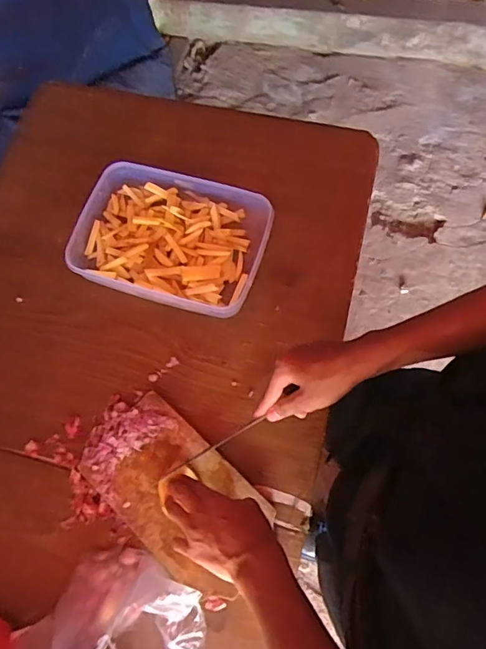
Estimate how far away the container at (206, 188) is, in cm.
72.2
